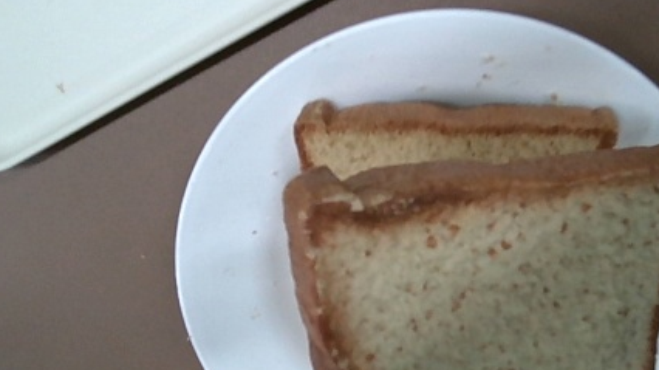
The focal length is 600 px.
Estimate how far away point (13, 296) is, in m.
0.297
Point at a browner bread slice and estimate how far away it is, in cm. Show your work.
Location: (449, 132)
Edges: (295, 139), (614, 144)
Apparent span = sqrt((614 - 295)^2 + (144 - 139)^2) = 319 px
Actual span: about 12.1 cm
Distance = focal length * actual span / apparent span = 600 * 12.1 / 319 = 22.8 cm
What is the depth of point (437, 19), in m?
0.214
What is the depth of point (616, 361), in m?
0.167
